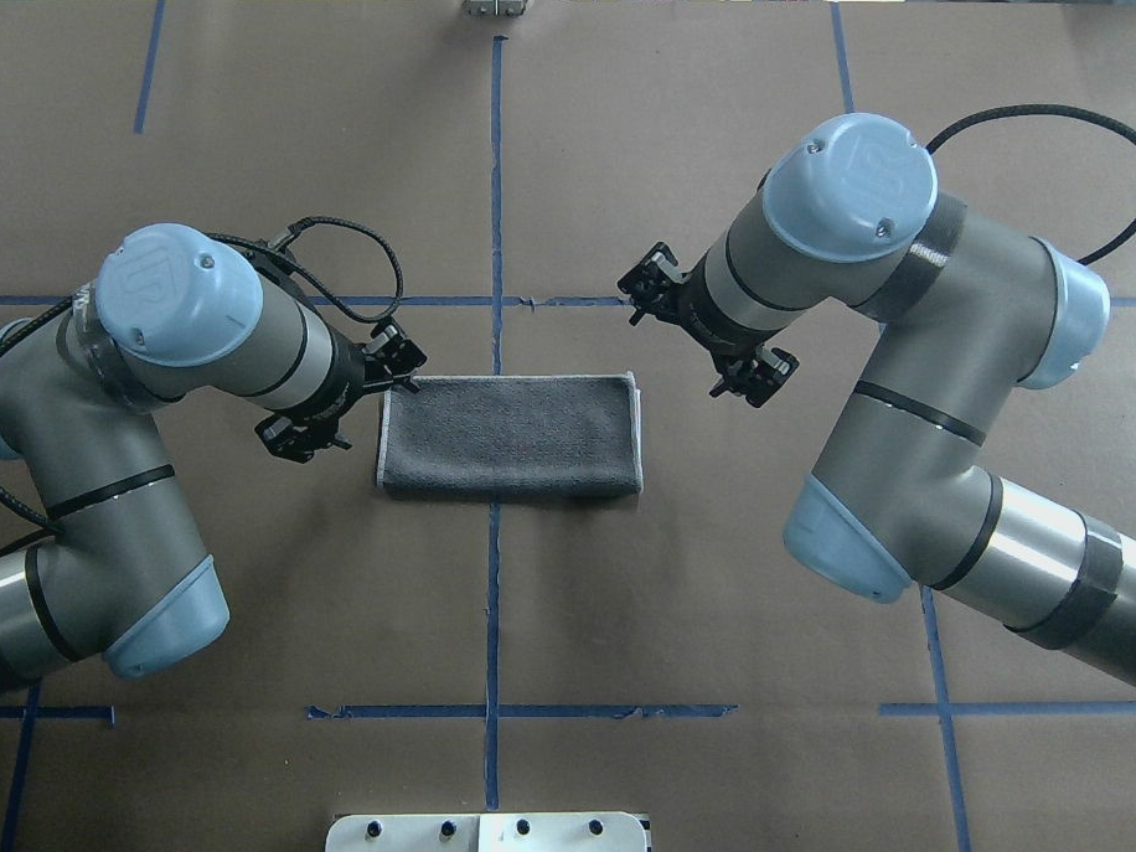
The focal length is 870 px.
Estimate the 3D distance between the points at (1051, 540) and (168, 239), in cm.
50.1
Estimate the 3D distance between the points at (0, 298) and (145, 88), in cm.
28.8
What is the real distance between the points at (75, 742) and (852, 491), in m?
0.664
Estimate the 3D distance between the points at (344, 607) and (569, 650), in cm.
20.8
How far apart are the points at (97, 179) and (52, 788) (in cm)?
61.0
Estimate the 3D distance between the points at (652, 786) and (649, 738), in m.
0.038
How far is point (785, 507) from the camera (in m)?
0.823
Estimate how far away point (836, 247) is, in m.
0.451
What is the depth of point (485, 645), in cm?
78.1
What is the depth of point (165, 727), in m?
0.750
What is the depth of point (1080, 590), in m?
0.459
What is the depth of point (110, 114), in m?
0.974
